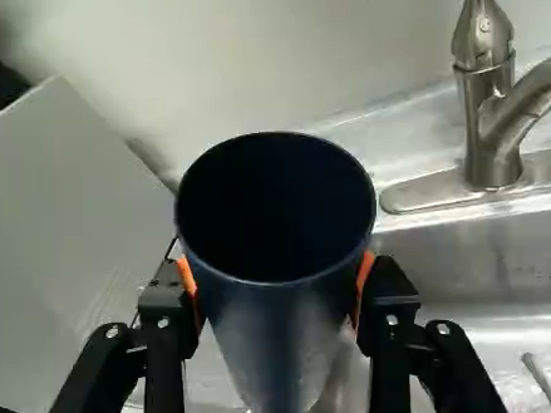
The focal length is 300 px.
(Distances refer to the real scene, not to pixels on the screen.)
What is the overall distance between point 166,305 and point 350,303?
7.6cm

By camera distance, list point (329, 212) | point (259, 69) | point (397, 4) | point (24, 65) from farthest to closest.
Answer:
point (24, 65)
point (259, 69)
point (397, 4)
point (329, 212)

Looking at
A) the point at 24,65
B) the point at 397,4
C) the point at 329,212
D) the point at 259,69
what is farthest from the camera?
the point at 24,65

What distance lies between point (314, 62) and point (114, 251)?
0.389 metres

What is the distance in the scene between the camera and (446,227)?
1.187 feet

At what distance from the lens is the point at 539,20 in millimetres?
320

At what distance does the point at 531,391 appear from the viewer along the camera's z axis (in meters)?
0.385

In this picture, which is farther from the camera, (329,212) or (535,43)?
(535,43)

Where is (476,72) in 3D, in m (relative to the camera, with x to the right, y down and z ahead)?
(0.179, -0.120, 0.259)

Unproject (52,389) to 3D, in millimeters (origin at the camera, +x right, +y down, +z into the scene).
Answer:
(-248, 203, 339)

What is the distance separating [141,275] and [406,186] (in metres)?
0.413

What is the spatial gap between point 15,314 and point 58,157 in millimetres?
189

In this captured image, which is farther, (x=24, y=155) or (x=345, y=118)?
(x=345, y=118)

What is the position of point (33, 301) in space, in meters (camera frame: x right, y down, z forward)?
(-0.269, 0.106, 0.336)

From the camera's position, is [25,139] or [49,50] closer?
[25,139]

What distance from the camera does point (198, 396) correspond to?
346mm

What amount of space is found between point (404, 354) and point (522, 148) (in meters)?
0.382

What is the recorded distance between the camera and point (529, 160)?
34.3 centimetres

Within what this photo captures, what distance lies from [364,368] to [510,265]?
0.255 meters

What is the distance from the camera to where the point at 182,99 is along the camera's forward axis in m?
0.476

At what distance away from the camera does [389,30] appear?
1.165 feet

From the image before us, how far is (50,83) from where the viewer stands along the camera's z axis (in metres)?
0.386

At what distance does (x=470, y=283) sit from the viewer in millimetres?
413
